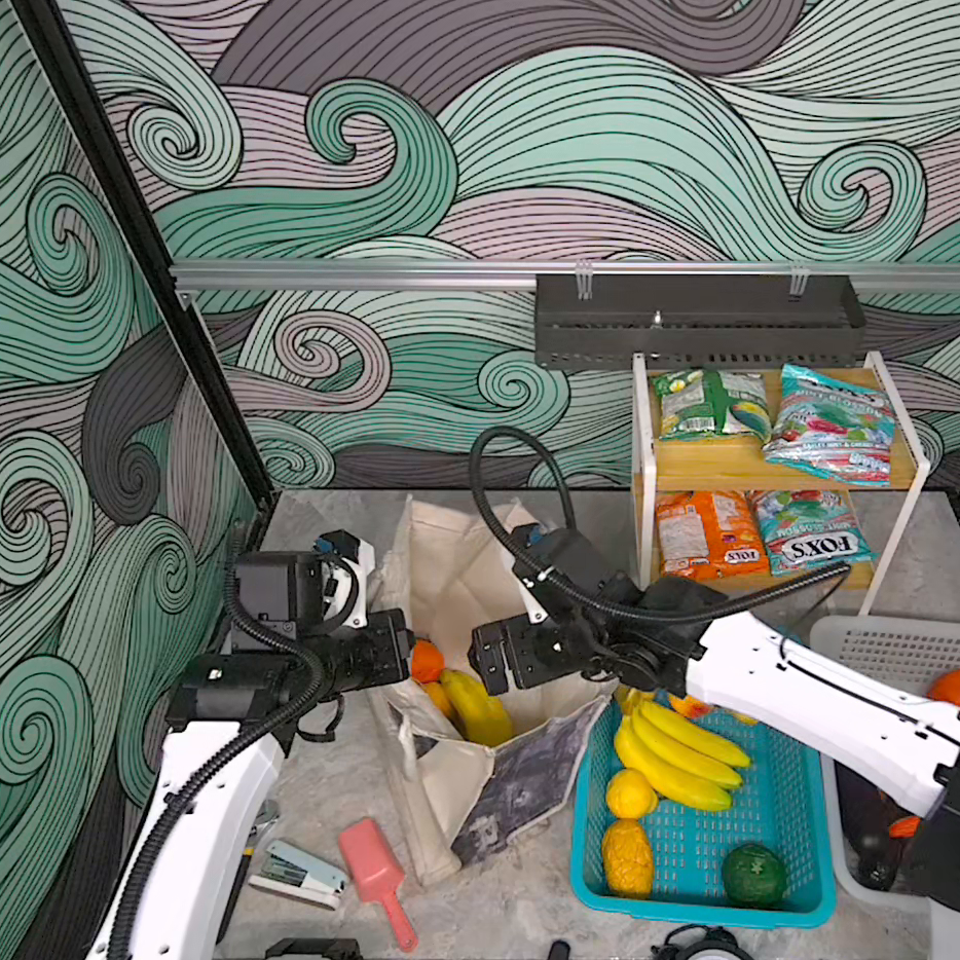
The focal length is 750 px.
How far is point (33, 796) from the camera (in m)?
0.768
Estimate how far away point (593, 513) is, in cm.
119.7
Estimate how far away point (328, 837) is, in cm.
87.7
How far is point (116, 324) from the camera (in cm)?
90.1
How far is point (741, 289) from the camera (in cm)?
96.3
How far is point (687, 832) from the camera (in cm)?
88.2
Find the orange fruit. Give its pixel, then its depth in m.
(427, 667), 0.962 m
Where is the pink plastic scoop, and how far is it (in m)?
(377, 866), 0.830 m
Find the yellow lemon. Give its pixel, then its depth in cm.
(630, 796), 86.0 cm
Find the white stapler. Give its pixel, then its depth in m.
(301, 877), 0.819 m
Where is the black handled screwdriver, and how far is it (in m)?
(560, 951), 0.780 m
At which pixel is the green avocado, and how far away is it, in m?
(753, 877), 0.791 m
